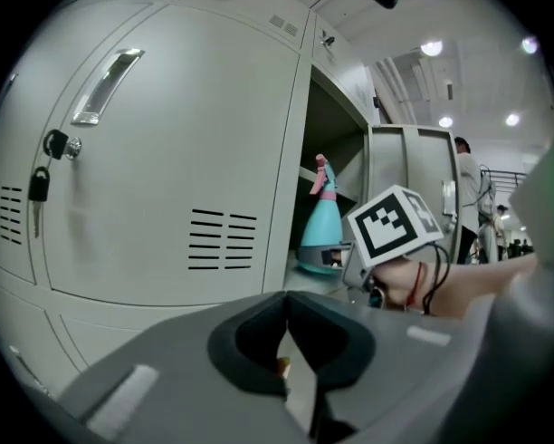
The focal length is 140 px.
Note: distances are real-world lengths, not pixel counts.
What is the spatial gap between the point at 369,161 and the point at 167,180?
41.8 cm

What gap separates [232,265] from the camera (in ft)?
0.450

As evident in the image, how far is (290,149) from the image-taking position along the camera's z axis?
164mm

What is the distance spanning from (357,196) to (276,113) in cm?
32.5

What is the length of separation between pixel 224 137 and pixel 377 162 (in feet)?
1.241

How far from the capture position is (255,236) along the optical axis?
0.491 ft

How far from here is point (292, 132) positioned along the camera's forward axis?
16.4cm

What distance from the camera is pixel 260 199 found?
149 millimetres

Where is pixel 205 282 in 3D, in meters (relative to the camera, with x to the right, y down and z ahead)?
(-0.073, 0.060, 0.123)

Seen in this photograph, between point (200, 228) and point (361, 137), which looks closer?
point (200, 228)

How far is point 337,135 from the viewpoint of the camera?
1.343ft

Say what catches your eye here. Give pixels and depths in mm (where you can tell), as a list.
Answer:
- person (465, 188)
- closed locker door (170, 172): 100 mm

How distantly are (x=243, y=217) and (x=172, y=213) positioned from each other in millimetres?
68

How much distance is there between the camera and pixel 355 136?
0.377 m

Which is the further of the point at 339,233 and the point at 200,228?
the point at 339,233

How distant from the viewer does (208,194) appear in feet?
0.394

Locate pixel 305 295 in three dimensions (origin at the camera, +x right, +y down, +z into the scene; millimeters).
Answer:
(21, 55, 94)

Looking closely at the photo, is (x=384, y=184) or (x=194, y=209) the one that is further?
(x=384, y=184)
